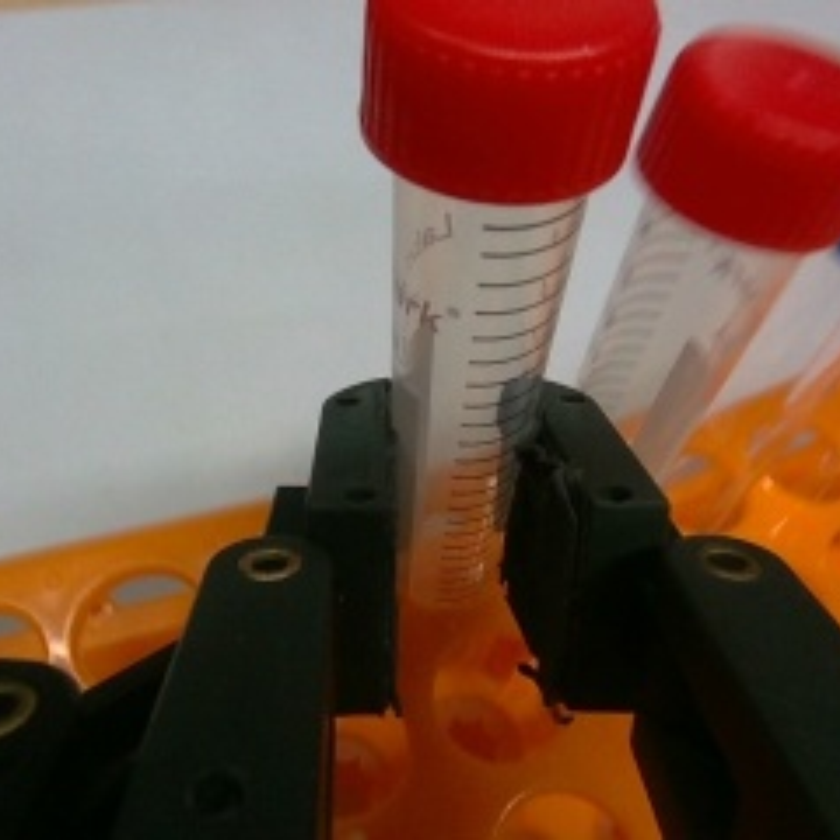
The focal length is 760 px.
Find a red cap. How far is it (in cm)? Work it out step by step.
Pixel: (775, 134)
Edge pixels: (730, 235), (814, 50)
Apparent size = √((814 - 730)² + (235 - 50)²) = 203 px
True size ≈ 1.7 cm
Depth = focal length · true size / apparent size = 760 · 1.7 / 203 = 6.4 cm
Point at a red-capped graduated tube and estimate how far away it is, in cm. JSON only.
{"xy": [502, 92], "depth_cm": 5.0}
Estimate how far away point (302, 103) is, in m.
0.27
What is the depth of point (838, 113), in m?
0.06
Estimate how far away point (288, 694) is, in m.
0.06
